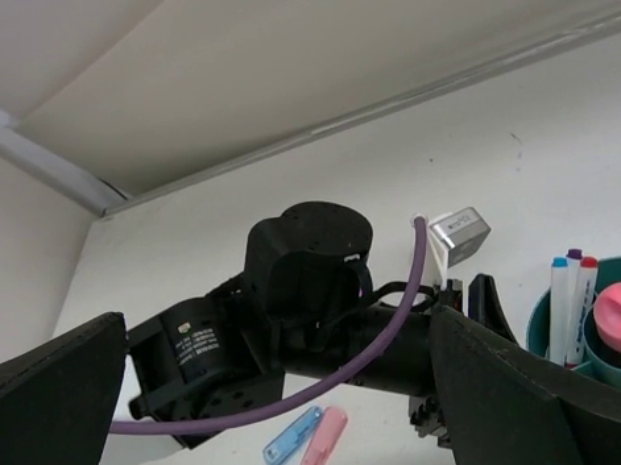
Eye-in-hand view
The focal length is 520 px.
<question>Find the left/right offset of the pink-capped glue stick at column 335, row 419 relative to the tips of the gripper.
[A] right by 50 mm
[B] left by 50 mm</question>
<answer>[A]</answer>
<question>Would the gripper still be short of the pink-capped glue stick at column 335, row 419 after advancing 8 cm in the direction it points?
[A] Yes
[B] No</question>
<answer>[A]</answer>
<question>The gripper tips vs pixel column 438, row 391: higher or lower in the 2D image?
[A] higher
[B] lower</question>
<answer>[A]</answer>
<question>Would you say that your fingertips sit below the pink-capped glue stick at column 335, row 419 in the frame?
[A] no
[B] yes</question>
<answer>[A]</answer>
